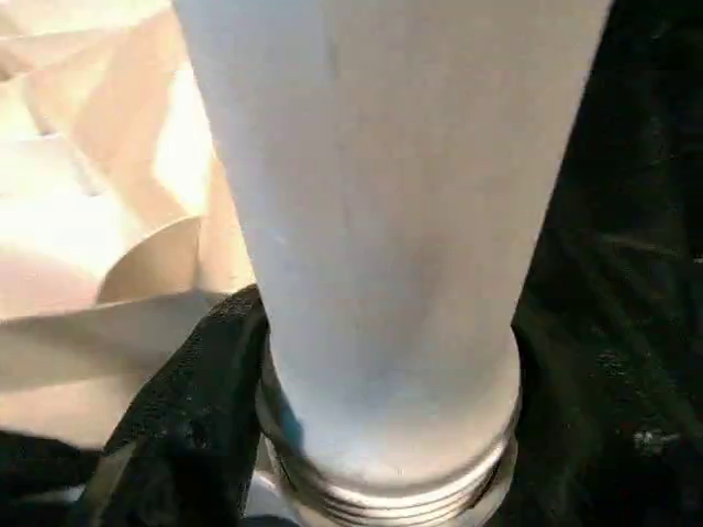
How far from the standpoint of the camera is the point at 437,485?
81mm

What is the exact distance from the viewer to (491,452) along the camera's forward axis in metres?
0.08

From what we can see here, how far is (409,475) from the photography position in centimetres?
8.0
